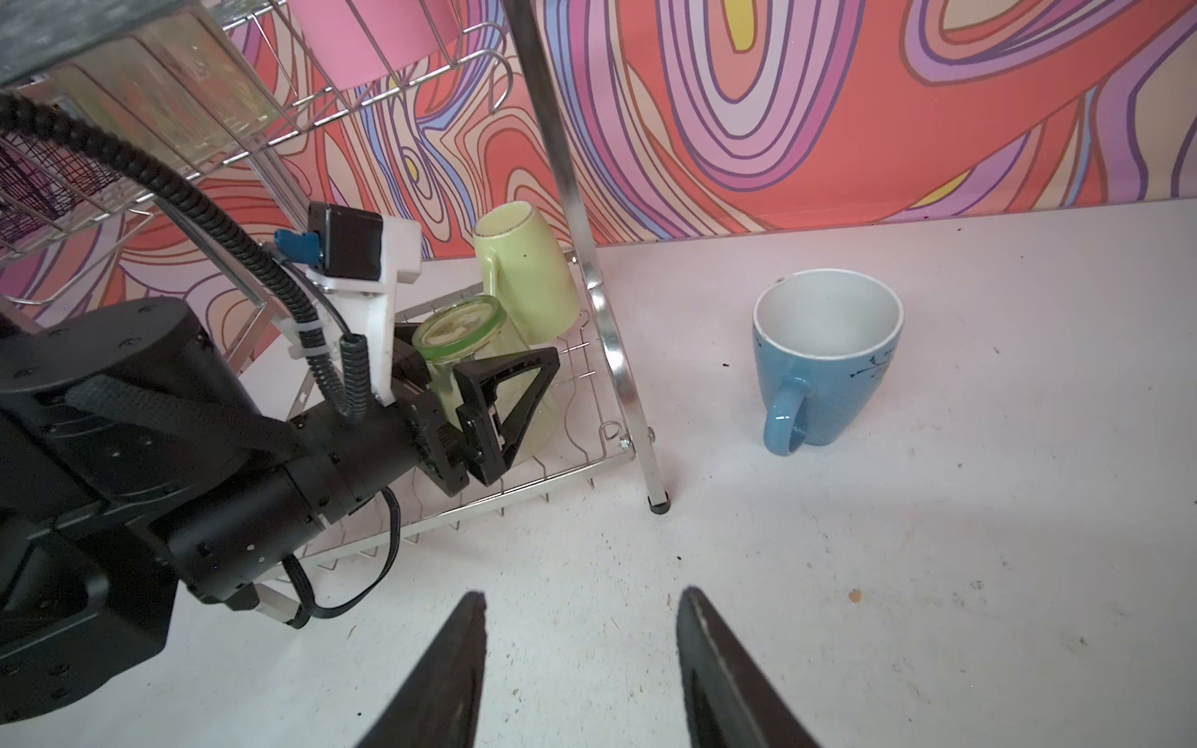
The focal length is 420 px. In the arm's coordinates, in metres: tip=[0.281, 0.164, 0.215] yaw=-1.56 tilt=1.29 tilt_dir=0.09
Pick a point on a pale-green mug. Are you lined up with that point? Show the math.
Pale-green mug: at (527, 272)
Going straight down, the gripper lands at: (672, 745)
Offset right in the picture: about -0.057 m
Offset up in the picture: about 0.281 m
Picture right, in the arm's axes = (cos(yaw), sin(yaw)) = (cos(-1.56), sin(-1.56)) = (0.011, -1.000)
Picture up, in the arm's axes = (-sin(yaw), cos(yaw)) = (1.000, 0.011)
Move = offset right * picture right + offset up * picture up = -0.057 * (0.011, -1.000) + 0.281 * (1.000, 0.011) = (0.280, 0.060) m
Goal = tip + move = (0.281, 0.164) + (0.280, 0.060) = (0.561, 0.224) m
Length of the move = sqrt(0.280^2 + 0.060^2) = 0.286 m
Lined up (within 0.02 m)? 0.286 >= 0.02, so no
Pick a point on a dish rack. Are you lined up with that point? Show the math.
Dish rack: at (569, 194)
Going straight down, the gripper lands at: (672, 745)
Offset right in the picture: about 0.005 m, after correcting for the viewing angle (in raw pixels, the point is left of the landing spot)
Offset up in the picture: about 0.189 m
Picture right, in the arm's axes = (cos(yaw), sin(yaw)) = (cos(-1.56), sin(-1.56)) = (0.011, -1.000)
Picture up, in the arm's axes = (-sin(yaw), cos(yaw)) = (1.000, 0.011)
Move = offset right * picture right + offset up * picture up = 0.005 * (0.011, -1.000) + 0.189 * (1.000, 0.011) = (0.189, -0.003) m
Goal = tip + move = (0.281, 0.164) + (0.189, -0.003) = (0.470, 0.161) m
Length of the move = sqrt(0.189^2 + (-0.003)^2) = 0.189 m
Lined up (within 0.02 m)? 0.189 >= 0.02, so no
